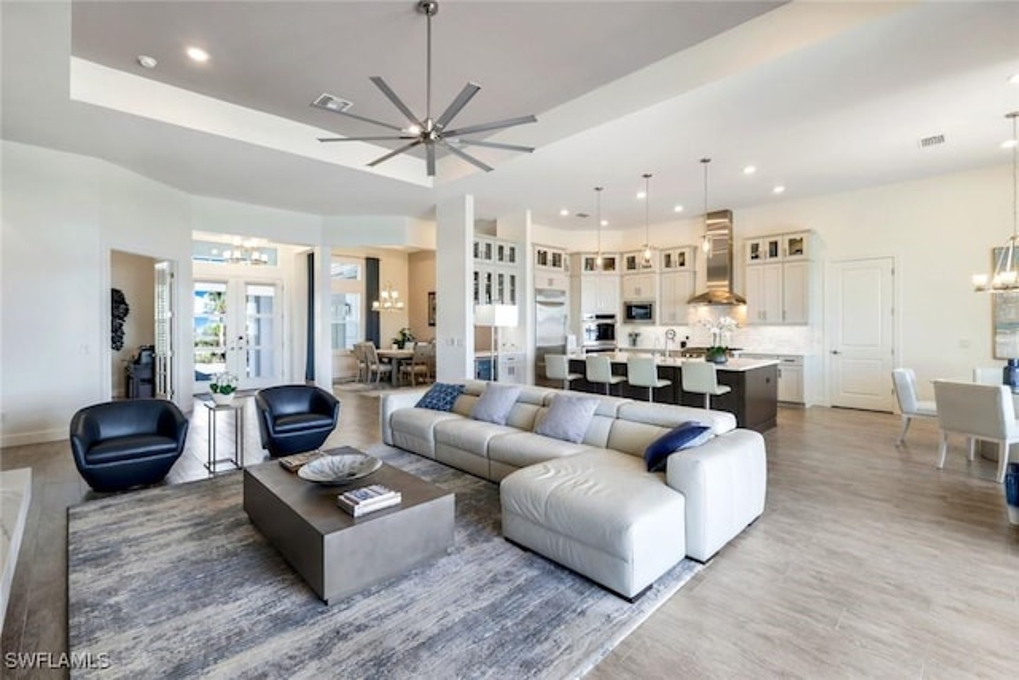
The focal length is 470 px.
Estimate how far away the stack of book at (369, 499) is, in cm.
261.0
